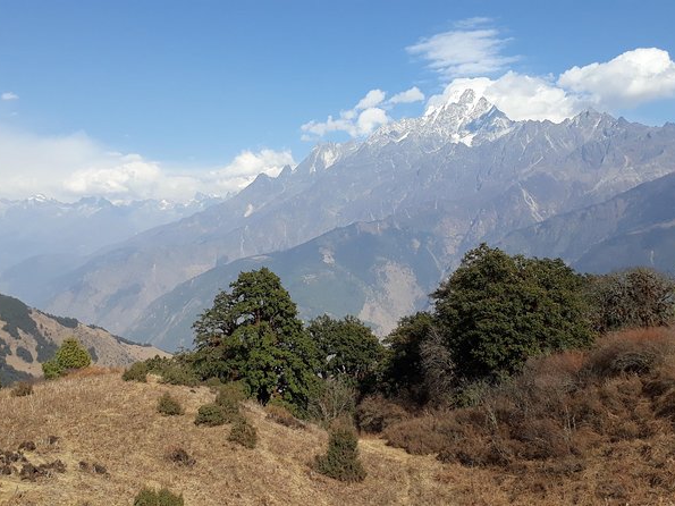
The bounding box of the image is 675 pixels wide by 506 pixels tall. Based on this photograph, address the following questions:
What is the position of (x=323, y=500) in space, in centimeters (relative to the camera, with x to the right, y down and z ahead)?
(-56, 1017, 2022)

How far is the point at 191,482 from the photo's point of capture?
61.5ft

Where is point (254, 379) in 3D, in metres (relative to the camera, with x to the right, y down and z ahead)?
(-6.85, 10.46, 40.59)

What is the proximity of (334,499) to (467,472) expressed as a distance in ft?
24.7

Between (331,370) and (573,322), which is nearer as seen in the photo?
(573,322)

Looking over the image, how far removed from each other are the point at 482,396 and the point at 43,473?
1007 inches

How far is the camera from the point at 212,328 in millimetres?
46793

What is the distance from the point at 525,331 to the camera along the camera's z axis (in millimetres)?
36673

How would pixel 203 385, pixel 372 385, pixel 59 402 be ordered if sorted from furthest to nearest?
pixel 372 385, pixel 203 385, pixel 59 402

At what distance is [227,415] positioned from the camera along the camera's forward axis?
2591cm

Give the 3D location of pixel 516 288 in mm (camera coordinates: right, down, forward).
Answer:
(13811, 2781, 38424)

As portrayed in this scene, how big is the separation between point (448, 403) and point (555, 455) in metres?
16.1

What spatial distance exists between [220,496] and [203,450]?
4427 millimetres

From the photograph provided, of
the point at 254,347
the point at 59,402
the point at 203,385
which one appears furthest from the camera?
the point at 254,347

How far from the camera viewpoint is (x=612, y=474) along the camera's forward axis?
66.1ft

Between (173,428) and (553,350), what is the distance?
27.0m

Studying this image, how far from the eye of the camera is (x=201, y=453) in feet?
71.7

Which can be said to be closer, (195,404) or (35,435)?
(35,435)

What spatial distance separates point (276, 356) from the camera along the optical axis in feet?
143

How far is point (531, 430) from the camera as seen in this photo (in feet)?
80.7

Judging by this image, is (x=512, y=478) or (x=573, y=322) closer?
(x=512, y=478)

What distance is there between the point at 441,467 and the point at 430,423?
5791mm

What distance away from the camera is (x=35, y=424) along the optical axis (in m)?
21.7
